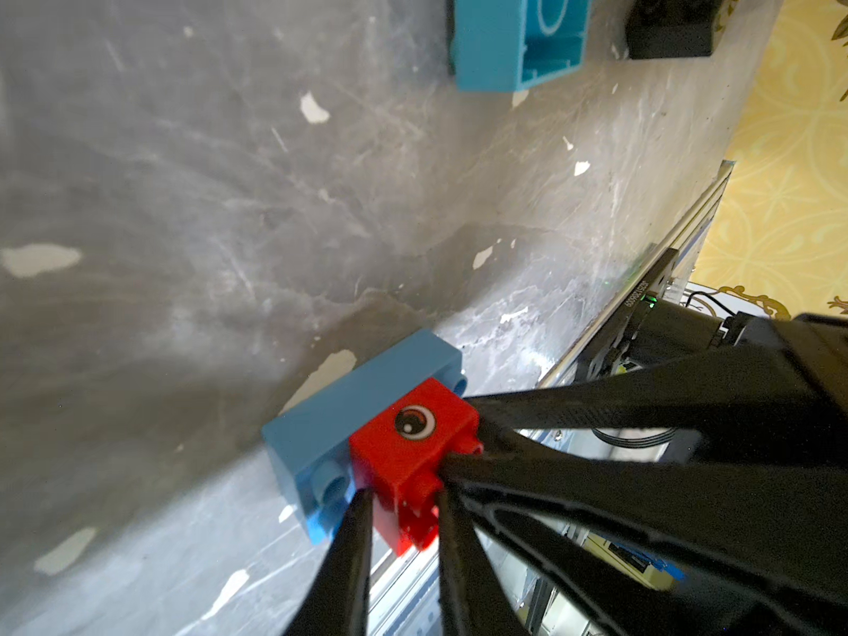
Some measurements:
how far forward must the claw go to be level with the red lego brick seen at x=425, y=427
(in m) 0.012
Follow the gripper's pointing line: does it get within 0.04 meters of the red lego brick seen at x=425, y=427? yes
